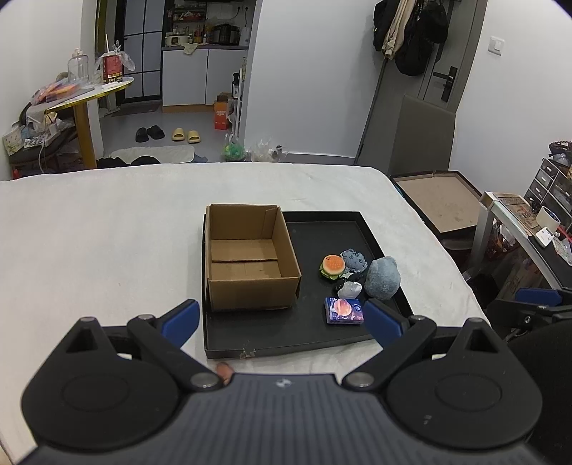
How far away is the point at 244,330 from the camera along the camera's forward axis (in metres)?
0.429

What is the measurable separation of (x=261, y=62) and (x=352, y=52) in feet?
1.962

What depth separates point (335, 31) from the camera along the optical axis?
126.5 cm

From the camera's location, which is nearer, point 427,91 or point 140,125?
point 427,91

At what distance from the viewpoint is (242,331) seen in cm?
42.7

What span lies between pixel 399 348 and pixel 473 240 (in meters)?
0.862

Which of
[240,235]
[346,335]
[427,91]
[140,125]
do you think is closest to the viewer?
[346,335]

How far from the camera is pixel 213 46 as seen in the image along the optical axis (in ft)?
6.816

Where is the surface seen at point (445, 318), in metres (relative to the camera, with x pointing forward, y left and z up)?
(0.496, -0.363, -0.181)

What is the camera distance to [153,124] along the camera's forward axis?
2.126 m

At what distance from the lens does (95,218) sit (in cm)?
57.4

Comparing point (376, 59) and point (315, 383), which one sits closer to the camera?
point (315, 383)

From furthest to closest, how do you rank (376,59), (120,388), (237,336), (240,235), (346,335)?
(376,59), (240,235), (346,335), (237,336), (120,388)

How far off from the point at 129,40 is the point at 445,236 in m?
3.486

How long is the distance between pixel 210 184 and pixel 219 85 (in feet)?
7.104

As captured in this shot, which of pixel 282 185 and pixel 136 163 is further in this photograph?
pixel 136 163

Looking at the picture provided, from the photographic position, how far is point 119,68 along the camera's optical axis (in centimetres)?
82.3

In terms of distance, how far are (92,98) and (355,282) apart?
107.5 centimetres

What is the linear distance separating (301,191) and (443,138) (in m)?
0.783

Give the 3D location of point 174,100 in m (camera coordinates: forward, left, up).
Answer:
(2.362, 1.127, 1.425)

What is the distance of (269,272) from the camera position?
1.718ft

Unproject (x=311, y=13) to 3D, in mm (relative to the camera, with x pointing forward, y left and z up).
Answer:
(1158, -170, 1322)

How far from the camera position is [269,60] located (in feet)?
4.436
